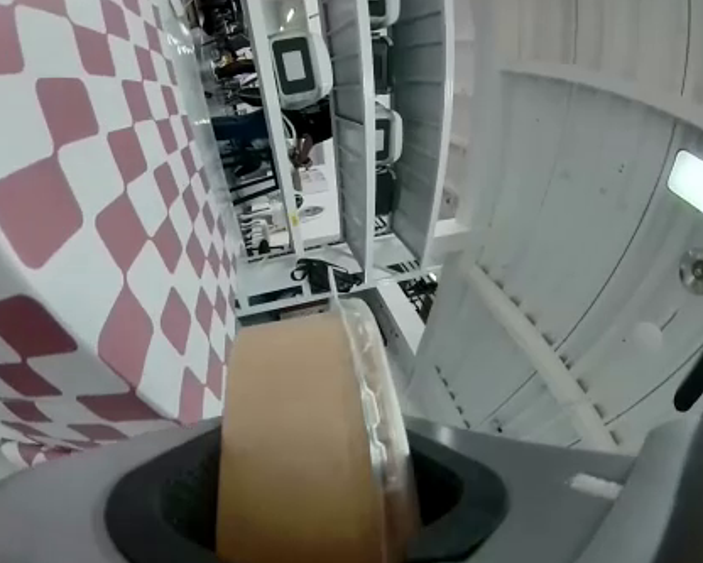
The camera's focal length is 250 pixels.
- farther target (pixel [528, 169], pixel [166, 264]): pixel [528, 169]
- pixel [108, 430] observed depth: 23.6 cm
- pixel [117, 218] camera range: 21.2 cm
